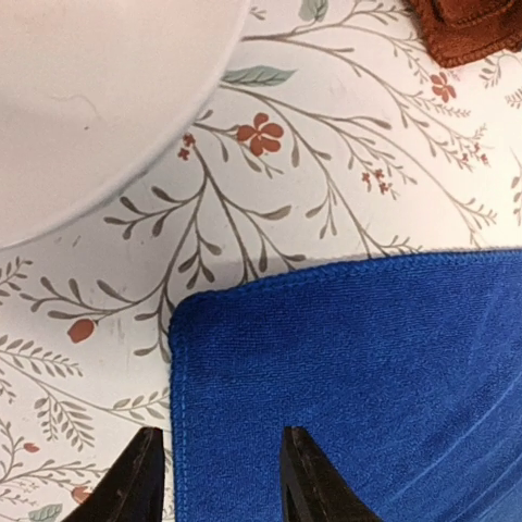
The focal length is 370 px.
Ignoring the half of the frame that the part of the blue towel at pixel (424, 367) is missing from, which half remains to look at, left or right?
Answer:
Right.
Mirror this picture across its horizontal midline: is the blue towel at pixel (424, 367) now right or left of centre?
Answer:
Right.
